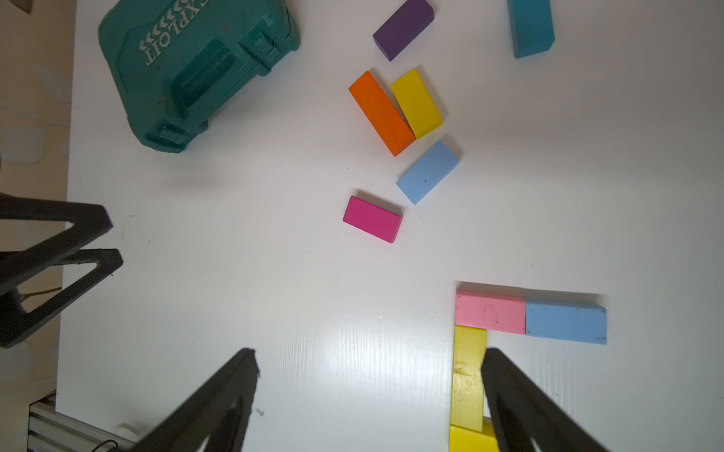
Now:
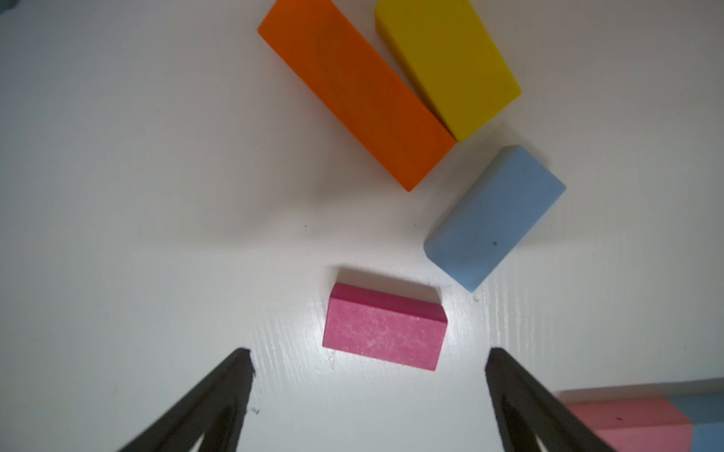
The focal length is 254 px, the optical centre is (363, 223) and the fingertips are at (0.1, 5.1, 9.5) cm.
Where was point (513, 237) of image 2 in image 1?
[435, 179]
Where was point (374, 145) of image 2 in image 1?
[381, 134]
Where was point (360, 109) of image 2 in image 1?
[379, 119]
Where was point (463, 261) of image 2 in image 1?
[411, 187]
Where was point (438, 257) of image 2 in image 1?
[400, 184]
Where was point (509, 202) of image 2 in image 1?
[434, 164]
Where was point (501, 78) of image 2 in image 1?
[434, 114]
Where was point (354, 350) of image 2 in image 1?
[355, 225]
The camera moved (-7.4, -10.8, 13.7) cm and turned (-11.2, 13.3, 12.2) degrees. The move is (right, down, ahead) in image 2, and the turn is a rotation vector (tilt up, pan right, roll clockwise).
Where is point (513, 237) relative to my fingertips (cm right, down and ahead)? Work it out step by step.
Match in image 1: (435, 179)
Lens distortion: small
Corrected for the turn = (435, 179) rotated by (11.2, -13.3, -12.2) degrees = (360, 119)
Disparity in x = 360 - 513 = -153 px
Pixels from centre = 360 - 363 = -3 px
Depth = (focal length · move right - pixels from centre · move ahead) / disparity = (254 · (-7.4) - (-3) · 13.7) / (-153) = (-1879.6 - (-41.1)) / (-153) = -1838.5 / (-153) = 12.0 cm
Right of the camera = (x - centre x) · depth / focal length = (513 - 363) · 12.0 / 254 = 7.1 cm
Down from the camera = (y - centre y) · depth / focal length = (237 - 223) · 12.0 / 254 = 0.7 cm
From the fingertips = (right, down, depth) - fingertips = (7.1, 0.7, 12.0) - (0.1, 5.1, 9.5) = (7.0, -4.4, 2.5) cm
Between the fingers? no
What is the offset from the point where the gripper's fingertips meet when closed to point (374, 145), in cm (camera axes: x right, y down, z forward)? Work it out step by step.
Match in image 1: (381, 134)
Lens distortion: small
Corrected for the turn = (381, 134) rotated by (11.2, -13.3, -12.2) degrees = (293, 76)
Disparity in x = 293 - 374 = -81 px
Pixels from centre = 293 - 363 = -70 px
Depth = (focal length · move right - pixels from centre · move ahead) / disparity = (254 · (-7.4) - (-70) · 13.7) / (-81) = (-1879.6 - (-959)) / (-81) = -920.6 / (-81) = 11.4 cm
Right of the camera ≈ 0.5 cm
Down from the camera ≈ -3.3 cm
From the fingertips = (right, down, depth) - fingertips = (0.5, -3.3, 11.4) - (0.1, 5.1, 9.5) = (0.4, -8.4, 1.9) cm
Between the fingers? no
